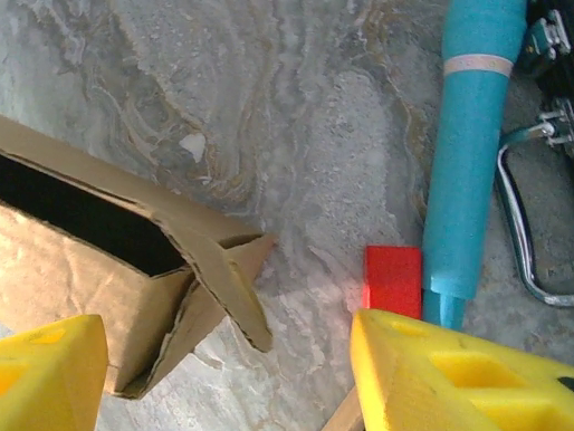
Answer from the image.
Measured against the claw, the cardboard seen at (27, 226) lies left.
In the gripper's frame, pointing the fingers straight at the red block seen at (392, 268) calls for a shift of 9.7cm to the right and 8.8cm down.
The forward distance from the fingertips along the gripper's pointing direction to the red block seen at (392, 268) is 13.3cm.
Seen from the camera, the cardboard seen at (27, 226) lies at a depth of 14.4cm.
